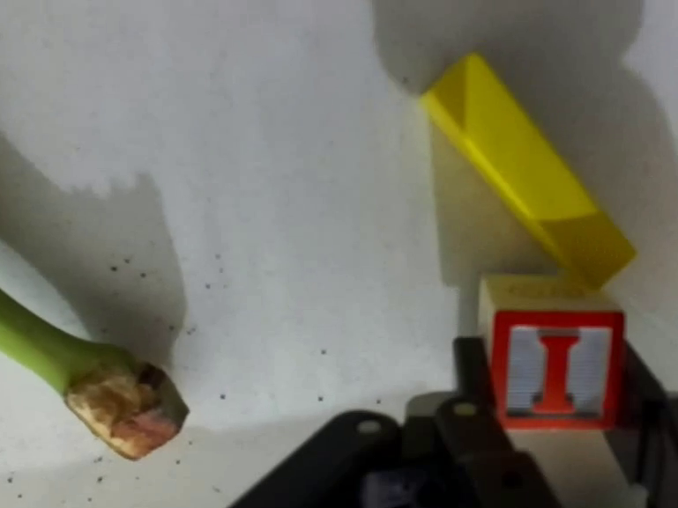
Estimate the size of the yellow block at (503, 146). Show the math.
Physical size ≈ 6.2 cm
Edge pixels: (445, 73), (609, 278)
Size in pixels = √((609 − 445)² + (278 − 73)²) = 263 px
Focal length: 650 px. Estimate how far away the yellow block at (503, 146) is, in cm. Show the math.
Depth = focal length × physical size / size in pixels = 650 × 6.2 / 263 = 15.3 cm
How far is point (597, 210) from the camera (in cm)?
15.3
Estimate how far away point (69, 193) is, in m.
0.163
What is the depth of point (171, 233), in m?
0.168
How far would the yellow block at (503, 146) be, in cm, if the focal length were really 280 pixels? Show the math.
Depth = focal length × physical size / size in pixels = 280 × 6.2 / 263 = 6.6 cm
